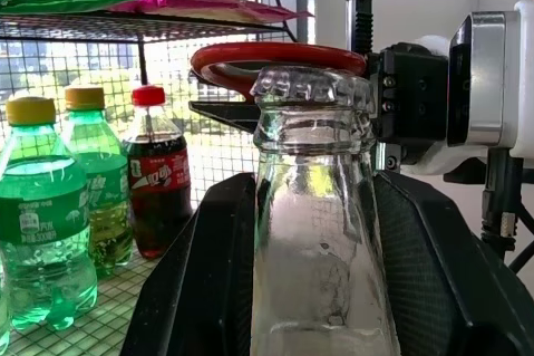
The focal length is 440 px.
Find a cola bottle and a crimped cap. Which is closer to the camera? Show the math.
Cola bottle: at (155, 144), depth ≈ 38.4 cm
Crimped cap: at (293, 85), depth ≈ 9.5 cm
Compare the depths: 9.5 < 38.4
Closer: crimped cap
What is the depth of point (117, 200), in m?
0.364
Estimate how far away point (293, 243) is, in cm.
9.5
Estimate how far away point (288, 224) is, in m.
0.095
